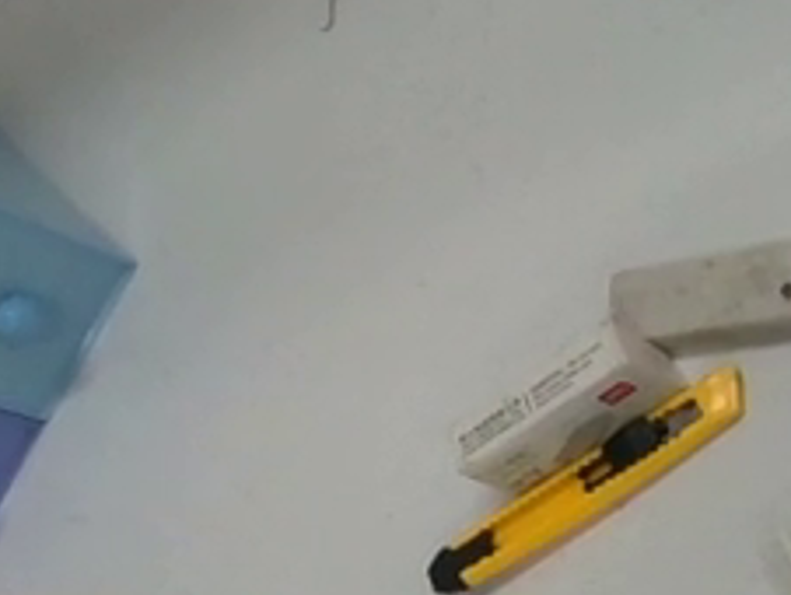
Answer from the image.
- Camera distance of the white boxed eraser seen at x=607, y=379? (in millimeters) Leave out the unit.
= 343
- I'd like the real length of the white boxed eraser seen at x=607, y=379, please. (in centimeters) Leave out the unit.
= 6.0
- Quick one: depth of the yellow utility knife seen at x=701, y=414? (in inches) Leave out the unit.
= 13.8
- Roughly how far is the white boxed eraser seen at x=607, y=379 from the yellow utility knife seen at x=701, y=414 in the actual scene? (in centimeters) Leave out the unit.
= 2.8
